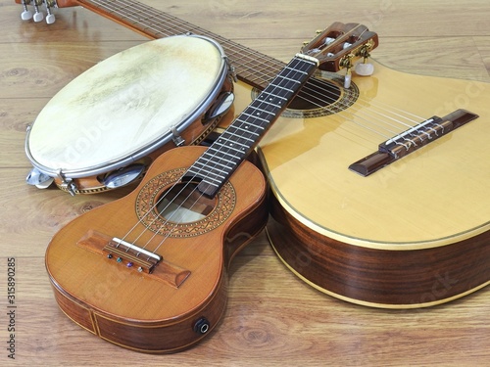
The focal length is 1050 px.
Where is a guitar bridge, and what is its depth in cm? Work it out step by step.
Location: (411, 141)
Opposite edges: (353, 170), (471, 113)
Span in the image = √((471 - 353)² + (170 - 113)²) = 131 px
Real span ≈ 16.7 cm
Distance = focal length · real span / span in the image = 1050 · 16.7 / 131 = 133.9 cm
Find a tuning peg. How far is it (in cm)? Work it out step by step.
Location: (365, 65)
Opposite edges: (364, 75), (366, 45)
Span in the image = √((366 - 364)² + (75 - 45)²) = 30 px
Real span ≈ 4.3 cm
Distance = focal length · real span / span in the image = 1050 · 4.3 / 30 = 150.5 cm
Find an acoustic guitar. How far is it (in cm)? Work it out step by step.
Location: (180, 226)
Opposite edges: (89, 329), (354, 26)
Span in the image = √((354 - 89)² + (329 - 26)²) = 403 px
Real span ≈ 48.0 cm
Distance = focal length · real span / span in the image = 1050 · 48.0 / 403 = 125.1 cm
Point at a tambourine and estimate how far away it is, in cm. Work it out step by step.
Location: (129, 114)
Opposite edges: (27, 177), (225, 58)
Span in the image = √((225 - 27)² + (177 - 58)²) = 231 px
Real span ≈ 30.8 cm
Distance = focal length · real span / span in the image = 1050 · 30.8 / 231 = 140.0 cm
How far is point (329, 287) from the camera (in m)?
1.284
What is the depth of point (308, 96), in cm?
145.5
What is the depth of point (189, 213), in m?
1.300
